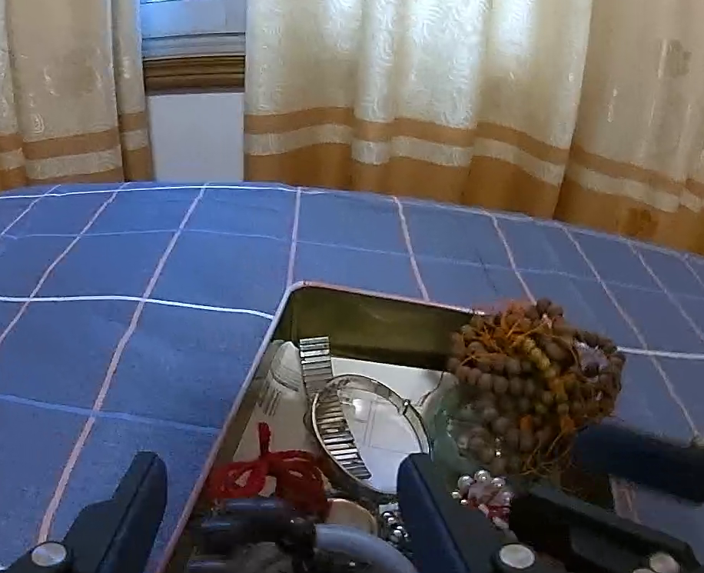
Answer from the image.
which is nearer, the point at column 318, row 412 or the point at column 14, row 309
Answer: The point at column 318, row 412
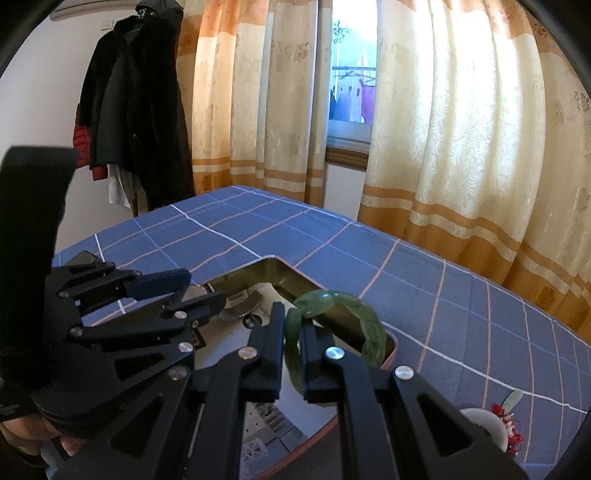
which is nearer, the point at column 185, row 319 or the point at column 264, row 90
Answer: The point at column 185, row 319
